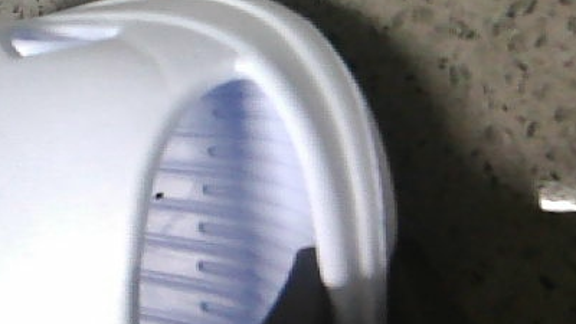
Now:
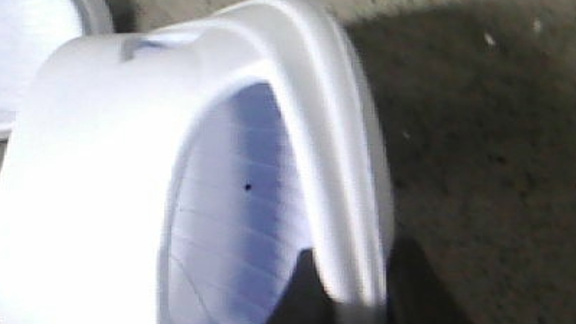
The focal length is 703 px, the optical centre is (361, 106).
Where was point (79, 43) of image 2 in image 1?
moved
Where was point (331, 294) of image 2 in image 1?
moved
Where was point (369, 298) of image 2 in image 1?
moved
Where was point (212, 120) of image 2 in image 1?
moved
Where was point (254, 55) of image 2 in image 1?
moved
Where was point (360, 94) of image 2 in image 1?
moved
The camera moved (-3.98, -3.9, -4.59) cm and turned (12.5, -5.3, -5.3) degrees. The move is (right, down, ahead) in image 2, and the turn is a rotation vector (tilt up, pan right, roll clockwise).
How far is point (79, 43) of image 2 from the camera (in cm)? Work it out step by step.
In image 1: it moved, so can't triangulate
Depth by eye ≈ 16.1 cm
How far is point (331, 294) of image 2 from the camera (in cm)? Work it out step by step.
In image 1: it moved, so can't triangulate
Depth by eye ≈ 9.5 cm
